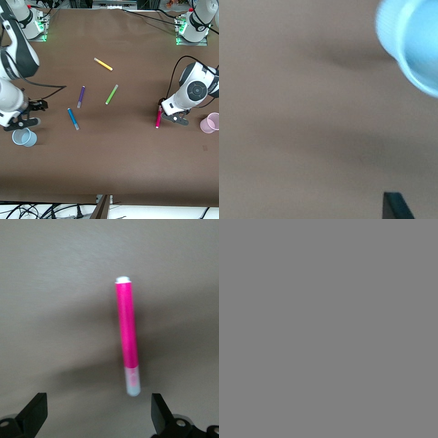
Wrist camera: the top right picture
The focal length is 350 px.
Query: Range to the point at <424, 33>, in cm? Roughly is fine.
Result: 35 cm
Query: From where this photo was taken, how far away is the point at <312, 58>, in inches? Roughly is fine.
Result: 14 in
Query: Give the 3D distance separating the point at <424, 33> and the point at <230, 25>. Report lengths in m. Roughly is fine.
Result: 0.19 m
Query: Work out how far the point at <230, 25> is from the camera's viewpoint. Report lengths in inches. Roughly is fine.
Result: 13 in
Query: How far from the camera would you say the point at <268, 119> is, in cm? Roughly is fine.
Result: 37 cm
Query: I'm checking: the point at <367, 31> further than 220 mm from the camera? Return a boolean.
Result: true
